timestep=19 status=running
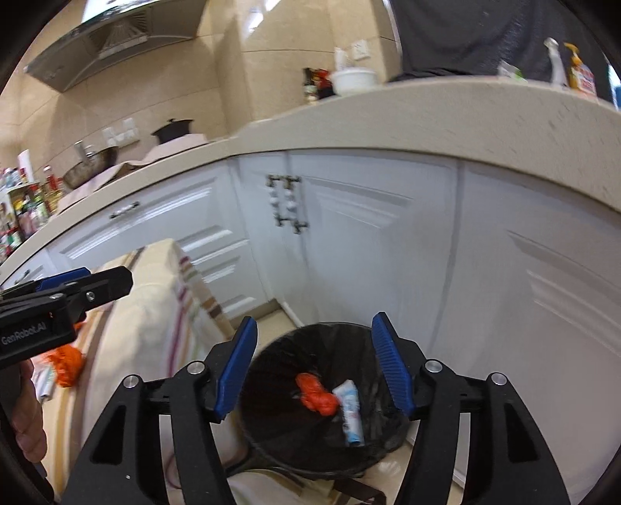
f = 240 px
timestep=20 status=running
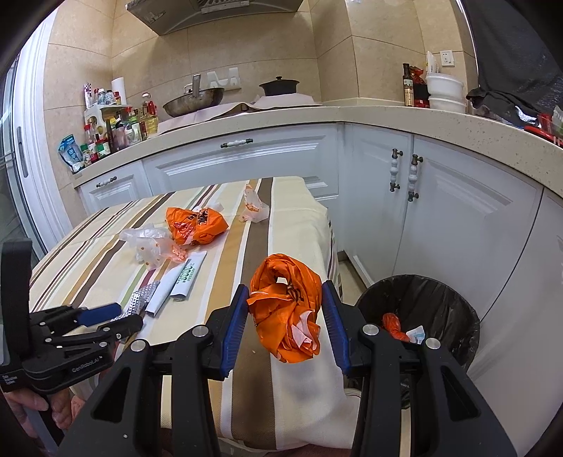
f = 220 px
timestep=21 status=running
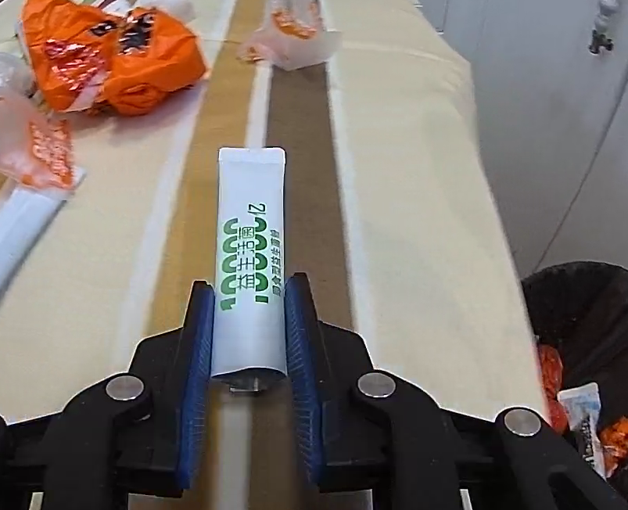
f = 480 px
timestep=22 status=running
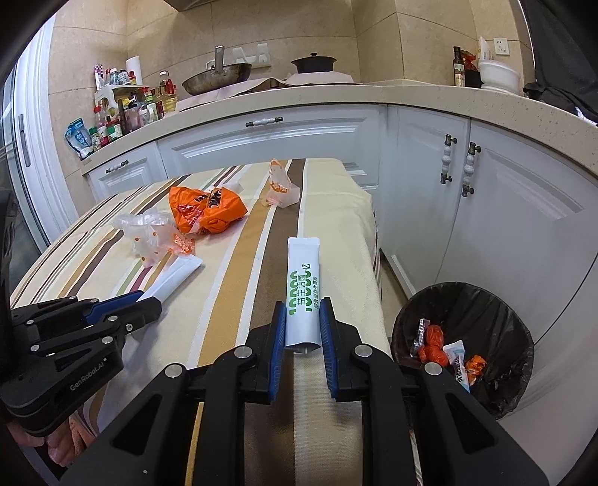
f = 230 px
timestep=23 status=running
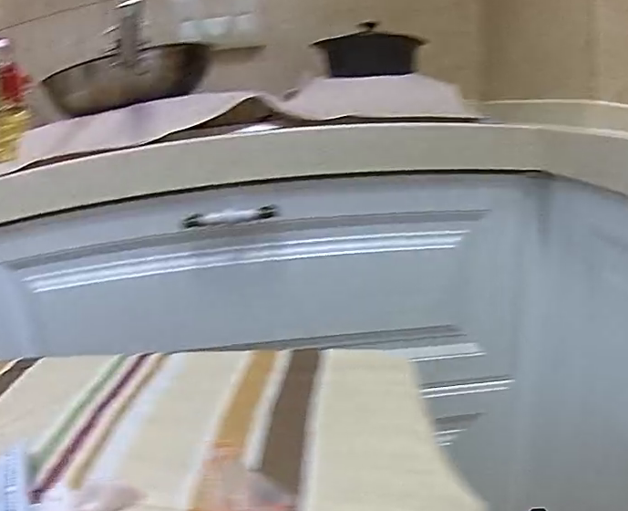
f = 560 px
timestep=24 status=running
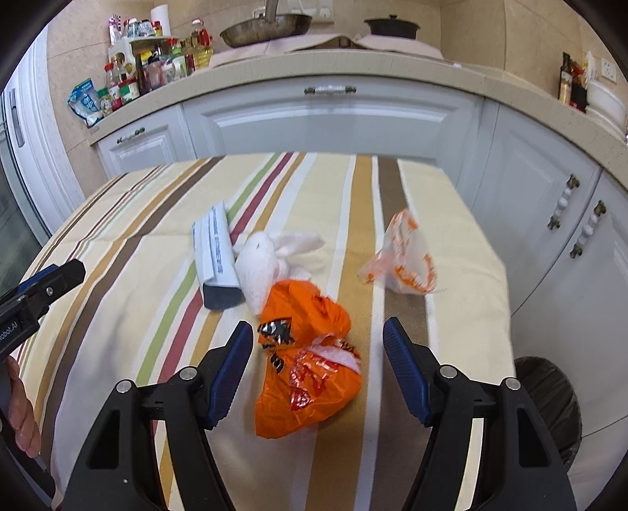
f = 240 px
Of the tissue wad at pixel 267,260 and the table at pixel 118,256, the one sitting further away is the table.
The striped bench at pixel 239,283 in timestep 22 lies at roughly 7.0 in from the camera.
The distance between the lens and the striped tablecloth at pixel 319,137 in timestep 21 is 7.9 in.
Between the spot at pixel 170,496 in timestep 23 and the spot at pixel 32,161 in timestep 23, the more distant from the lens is the spot at pixel 32,161 in timestep 23.
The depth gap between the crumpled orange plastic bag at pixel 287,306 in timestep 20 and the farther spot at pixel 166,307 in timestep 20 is 3.7 in.
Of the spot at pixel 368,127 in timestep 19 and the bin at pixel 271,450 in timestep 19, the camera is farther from the bin at pixel 271,450 in timestep 19.
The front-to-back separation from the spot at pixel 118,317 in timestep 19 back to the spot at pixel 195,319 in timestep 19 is 4.1 in.
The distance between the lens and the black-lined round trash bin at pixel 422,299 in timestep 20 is 15.9 in.
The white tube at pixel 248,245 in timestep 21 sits 5.2 in from the camera.
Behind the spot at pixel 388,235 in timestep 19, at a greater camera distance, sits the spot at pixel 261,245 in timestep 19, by 22.4 in.
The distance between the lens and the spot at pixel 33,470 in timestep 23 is 12.4 in.
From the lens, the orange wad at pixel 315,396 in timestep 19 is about 15.1 in away.
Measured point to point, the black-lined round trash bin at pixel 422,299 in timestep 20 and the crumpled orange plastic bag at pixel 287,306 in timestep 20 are 17.6 in apart.
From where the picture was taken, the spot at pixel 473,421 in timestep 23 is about 31.7 in away.
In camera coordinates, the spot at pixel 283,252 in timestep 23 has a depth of 28.3 in.
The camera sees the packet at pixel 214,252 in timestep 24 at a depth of 6.3 in.
